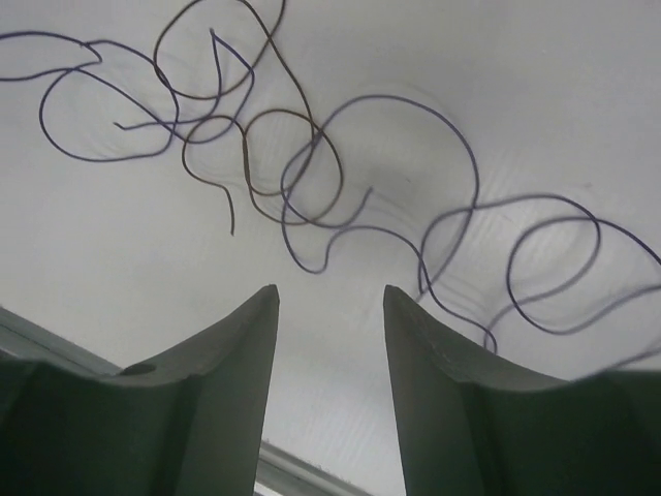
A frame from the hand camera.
**Question:** Is the point at 436,50 nearer the camera than the point at 477,421, or is it the reverse?
**Answer:** point at 477,421

**Question:** how about the point at 622,328, is it farther than 100 mm from the camera
**Answer:** Yes

**Question:** how far away is the point at 216,256 from the camera in this shot
(in millimetres) No need to be exact. Digits only.
**Answer:** 289

**Question:** What depth would a depth sensor at the camera report for the point at 158,94 (millimetres)? No need to be exact. Digits only.
**Answer:** 273

**Question:** how far apart the point at 216,256 and the point at 477,421
(in millimetres) No need to be exact. Digits only.
**Answer:** 259

**Question:** Which is nearer in depth, the point at 449,417 or the point at 9,237?
**Answer:** point at 449,417

